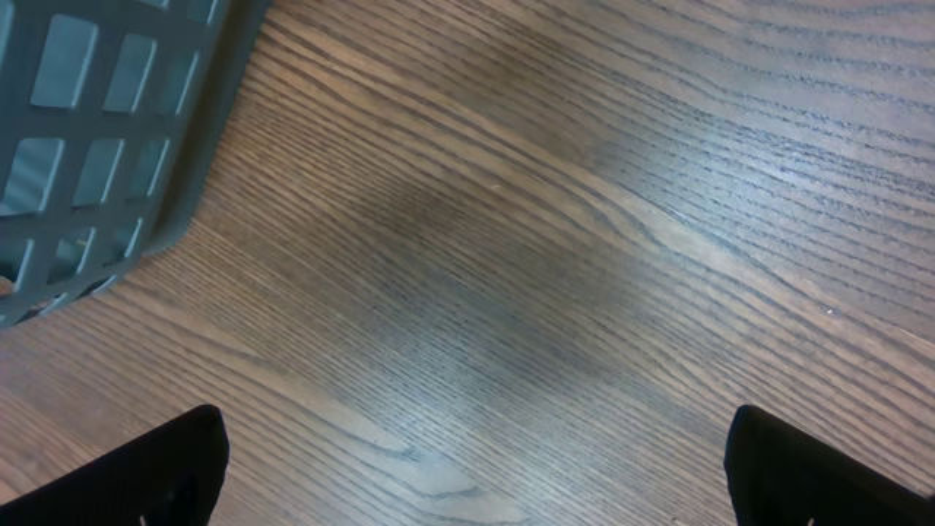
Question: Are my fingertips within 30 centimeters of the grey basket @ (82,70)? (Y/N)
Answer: Y.

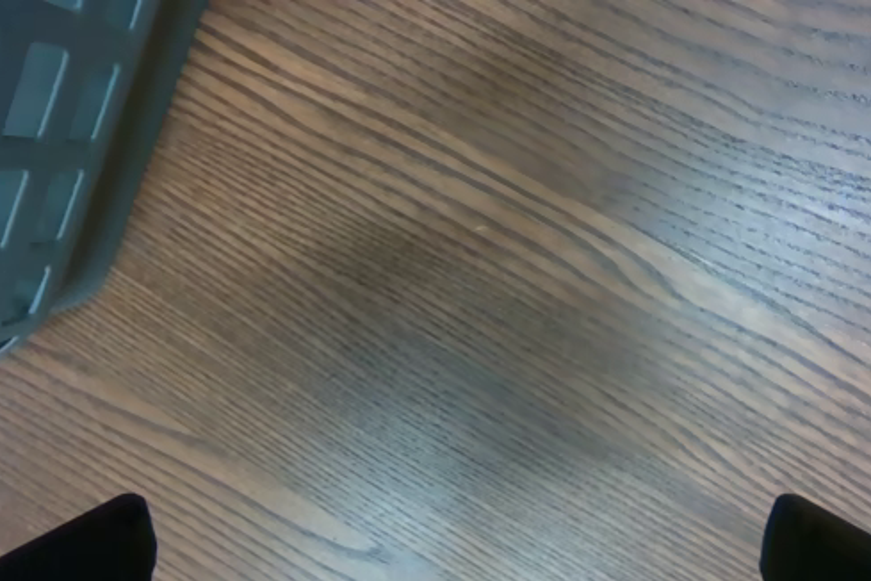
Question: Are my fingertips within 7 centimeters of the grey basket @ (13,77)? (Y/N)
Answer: N.

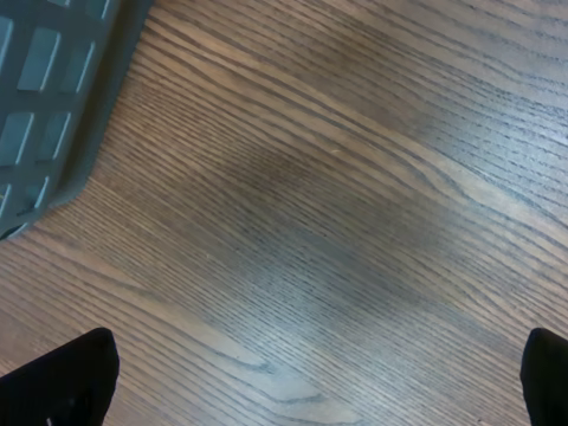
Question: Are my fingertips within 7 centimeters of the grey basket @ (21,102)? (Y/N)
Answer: N.

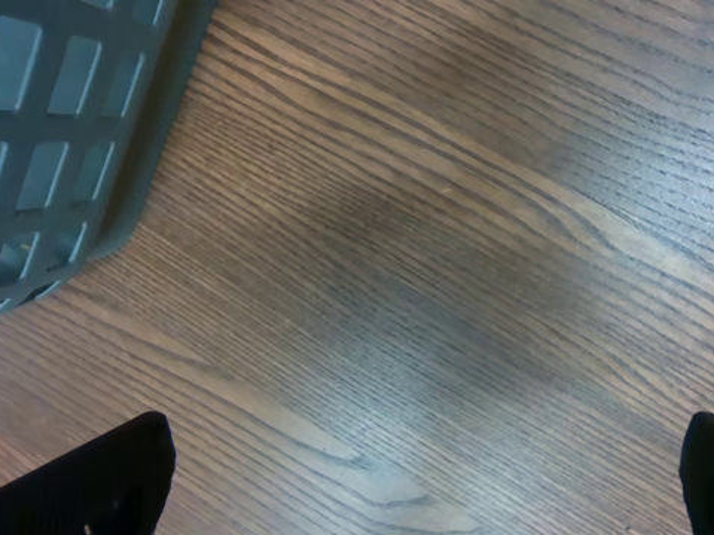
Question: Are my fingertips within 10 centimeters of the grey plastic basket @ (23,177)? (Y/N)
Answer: N.

